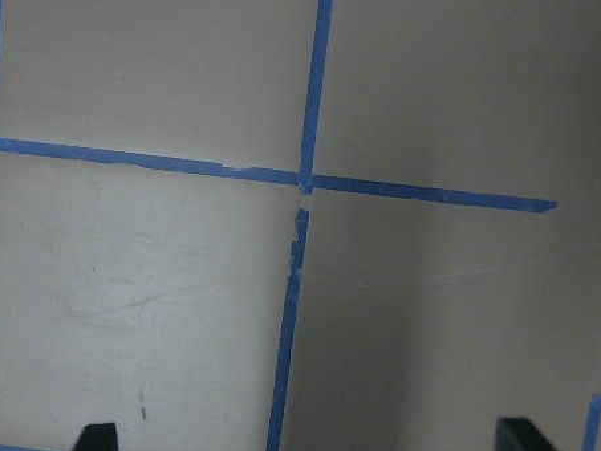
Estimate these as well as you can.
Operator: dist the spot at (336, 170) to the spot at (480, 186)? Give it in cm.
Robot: 10.7 centimeters
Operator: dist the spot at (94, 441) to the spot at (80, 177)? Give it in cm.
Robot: 34.9 centimeters
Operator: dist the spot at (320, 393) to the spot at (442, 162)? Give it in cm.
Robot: 19.8 centimeters
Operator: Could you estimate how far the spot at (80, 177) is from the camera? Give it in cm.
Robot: Approximately 45.1 centimeters.
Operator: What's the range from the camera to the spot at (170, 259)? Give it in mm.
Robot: Roughly 462 millimeters.
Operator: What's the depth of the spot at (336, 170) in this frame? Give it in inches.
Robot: Depth: 18.1 inches.
